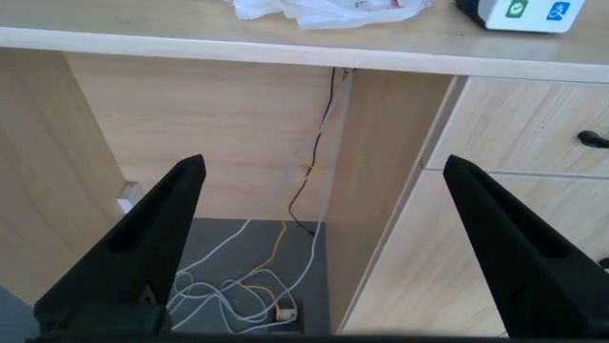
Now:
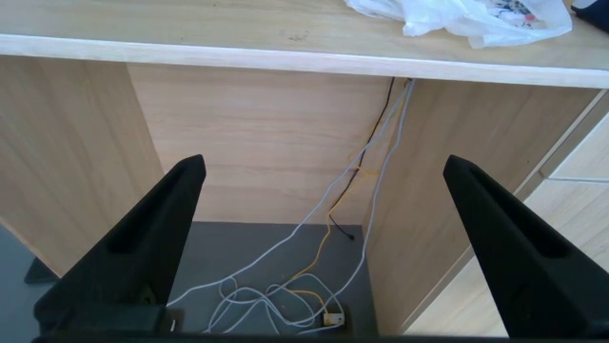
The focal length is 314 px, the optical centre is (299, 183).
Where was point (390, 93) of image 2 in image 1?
[332, 86]
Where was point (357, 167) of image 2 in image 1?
[310, 162]
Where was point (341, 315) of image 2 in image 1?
[294, 311]
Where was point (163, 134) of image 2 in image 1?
[111, 128]
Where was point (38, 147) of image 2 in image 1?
out of view
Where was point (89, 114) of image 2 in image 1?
[15, 105]
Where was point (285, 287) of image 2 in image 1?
[241, 282]
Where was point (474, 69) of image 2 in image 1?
[294, 51]
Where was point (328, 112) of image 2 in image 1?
[273, 107]
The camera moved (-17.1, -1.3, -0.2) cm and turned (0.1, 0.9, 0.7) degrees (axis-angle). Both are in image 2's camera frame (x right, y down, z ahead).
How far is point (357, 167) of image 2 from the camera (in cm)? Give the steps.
Match in image 1: (310, 162)
Lens distortion: small
With the camera's turn undone = (310, 162) rotated by (-0.1, -0.9, -0.7) degrees = (305, 162)
Disparity in x = 305 - 357 = -52 px
Pixels from centre = 305 - 299 = 6 px
Depth = (focal length * move right - pixels from centre * move ahead) / disparity = (314 * (-17.1) - 6 * (-0.2)) / (-52) = (-5369.4 - (-1.2)) / (-52) = -5368.2 / (-52) = 103.2 cm
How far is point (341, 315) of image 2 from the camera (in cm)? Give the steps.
Match in image 1: (294, 311)
Lens distortion: small
With the camera's turn undone = (294, 311) rotated by (-0.1, -0.9, -0.7) degrees = (291, 312)
Disparity in x = 291 - 341 = -50 px
Pixels from centre = 291 - 299 = -8 px
Depth = (focal length * move right - pixels from centre * move ahead) / disparity = (314 * (-17.1) - (-8) * (-0.2)) / (-50) = (-5369.4 - 1.6) / (-50) = -5371 / (-50) = 107.4 cm
